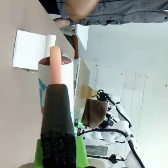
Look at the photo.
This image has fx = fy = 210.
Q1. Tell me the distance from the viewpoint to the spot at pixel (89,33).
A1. 439 centimeters

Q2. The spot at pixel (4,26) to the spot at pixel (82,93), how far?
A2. 235 centimeters

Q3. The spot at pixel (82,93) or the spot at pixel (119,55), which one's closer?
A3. the spot at pixel (82,93)

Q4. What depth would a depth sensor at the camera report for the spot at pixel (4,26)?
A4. 46 centimeters

